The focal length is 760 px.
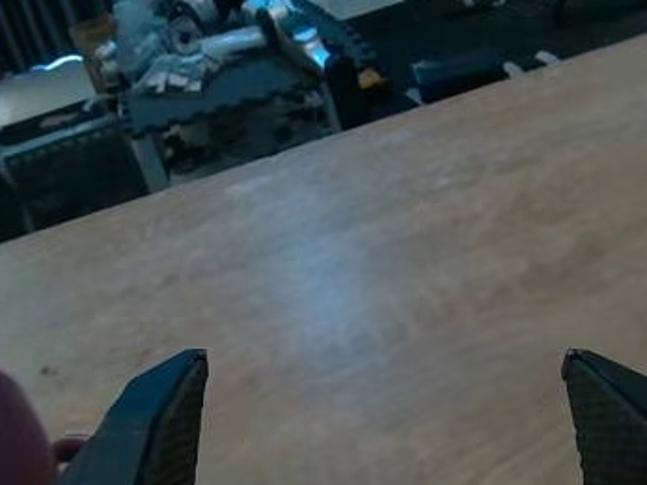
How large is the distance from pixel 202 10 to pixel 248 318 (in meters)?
1.499

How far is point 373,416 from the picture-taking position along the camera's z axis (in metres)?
0.262

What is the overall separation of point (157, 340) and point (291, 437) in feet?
0.340

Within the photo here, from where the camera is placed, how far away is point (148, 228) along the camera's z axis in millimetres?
450

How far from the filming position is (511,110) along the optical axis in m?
0.474

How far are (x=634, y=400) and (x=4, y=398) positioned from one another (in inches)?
7.26

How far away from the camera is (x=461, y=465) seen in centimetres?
23.3

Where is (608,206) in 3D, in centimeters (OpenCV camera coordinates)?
(12.8, -1.6, 34.8)

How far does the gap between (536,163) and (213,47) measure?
1.297 m

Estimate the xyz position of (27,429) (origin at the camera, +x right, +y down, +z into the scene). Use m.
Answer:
(-0.087, 0.055, 0.220)

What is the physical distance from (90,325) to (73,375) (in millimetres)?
39

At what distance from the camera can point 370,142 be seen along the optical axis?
48.3 centimetres

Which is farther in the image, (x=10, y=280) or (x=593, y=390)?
(x=10, y=280)

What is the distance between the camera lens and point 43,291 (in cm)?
41.1

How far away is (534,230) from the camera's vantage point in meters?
0.345

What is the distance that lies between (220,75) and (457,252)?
4.271ft

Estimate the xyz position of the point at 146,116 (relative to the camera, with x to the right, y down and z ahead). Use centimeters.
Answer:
(-34.7, -24.4, 149.7)

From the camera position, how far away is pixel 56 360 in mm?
347

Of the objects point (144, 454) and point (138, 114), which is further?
point (138, 114)

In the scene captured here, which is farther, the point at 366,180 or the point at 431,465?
the point at 366,180

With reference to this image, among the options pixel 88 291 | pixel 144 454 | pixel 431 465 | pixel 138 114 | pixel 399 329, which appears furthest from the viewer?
pixel 138 114

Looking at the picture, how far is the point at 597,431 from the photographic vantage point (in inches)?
3.82

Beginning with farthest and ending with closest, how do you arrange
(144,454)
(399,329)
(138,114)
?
(138,114) → (399,329) → (144,454)
